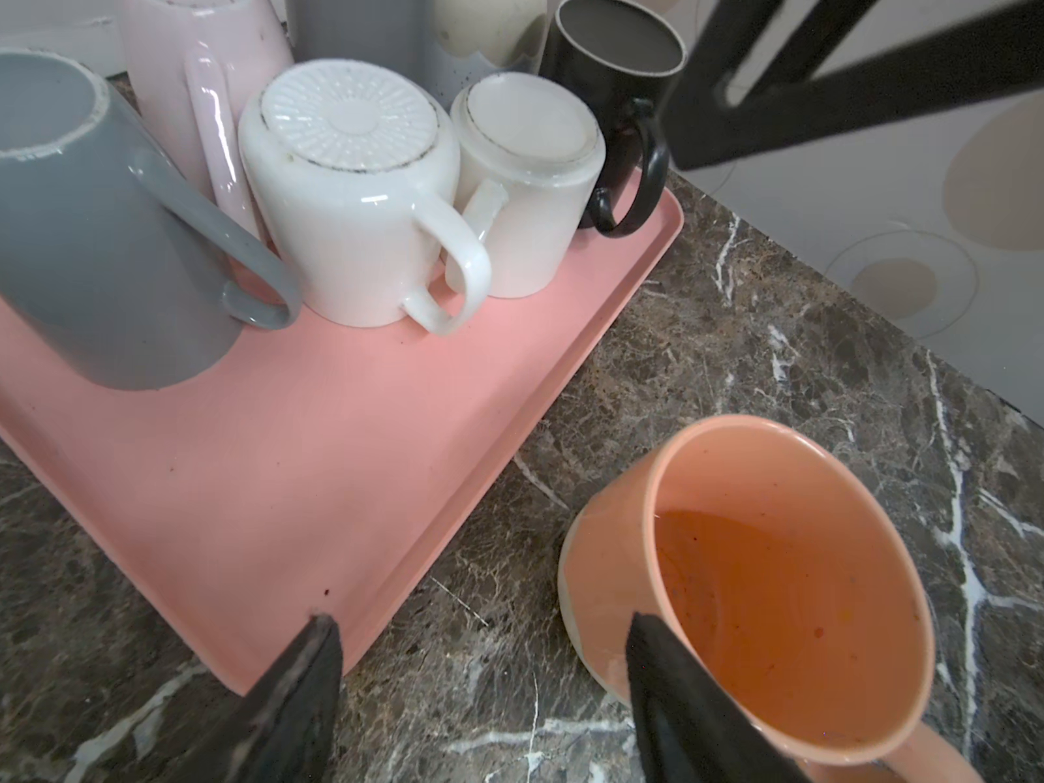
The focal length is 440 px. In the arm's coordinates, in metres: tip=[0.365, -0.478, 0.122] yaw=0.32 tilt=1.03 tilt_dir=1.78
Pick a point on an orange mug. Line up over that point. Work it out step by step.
Orange mug: at (740, 539)
Where the gripper would land: (434, 662)
Gap right in the image ≈ 0.131 m
Gap up in the image ≈ 0.043 m
Image right, in the arm's axes = (cos(yaw), sin(yaw)) = (cos(0.32), sin(0.32)) = (0.949, 0.315)
Image up, in the arm's axes = (-sin(yaw), cos(yaw)) = (-0.315, 0.949)
Move = gap right × image right + gap up × image up = 0.131 × (0.949, 0.315) + 0.043 × (-0.315, 0.949) = (0.111, 0.082) m
Target = tip + move = (0.365, -0.478) + (0.111, 0.082) = (0.476, -0.396) m
Distance to move = √(0.111² + 0.082²) = 0.138 m
Lined up before the move (within 0.02 m)? 0.138 ≥ 0.02, so no
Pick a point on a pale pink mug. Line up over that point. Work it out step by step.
Pale pink mug: at (205, 50)
Where the gripper would land: (434, 662)
Gap right in the image ≈ -0.115 m
Gap up in the image ≈ 0.200 m
Image right, in the arm's axes = (cos(yaw), sin(yaw)) = (cos(0.32), sin(0.32)) = (0.949, 0.315)
Image up, in the arm's axes = (-sin(yaw), cos(yaw)) = (-0.315, 0.949)
Move = gap right × image right + gap up × image up = -0.115 × (0.949, 0.315) + 0.200 × (-0.315, 0.949) = (-0.172, 0.154) m
Target = tip + move = (0.365, -0.478) + (-0.172, 0.154) = (0.193, -0.324) m
Distance to move = √((-0.172)² + 0.154²) = 0.231 m
Lined up before the move (within 0.02 m)? 0.231 ≥ 0.02, so no
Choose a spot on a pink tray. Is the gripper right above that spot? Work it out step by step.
Pink tray: at (275, 487)
Where the gripper would land: (434, 662)
Gap right in the image ≈ -0.075 m
Gap up in the image ≈ 0.063 m
Image right, in the arm's axes = (cos(yaw), sin(yaw)) = (cos(0.32), sin(0.32)) = (0.949, 0.315)
Image up, in the arm's axes = (-sin(yaw), cos(yaw)) = (-0.315, 0.949)
Move = gap right × image right + gap up × image up = -0.075 × (0.949, 0.315) + 0.063 × (-0.315, 0.949) = (-0.091, 0.036) m
Target = tip + move = (0.365, -0.478) + (-0.091, 0.036) = (0.274, -0.442) m
Distance to move = √((-0.091)² + 0.036²) = 0.098 m
Lined up (within 0.02 m)? 0.098 ≥ 0.02, so no
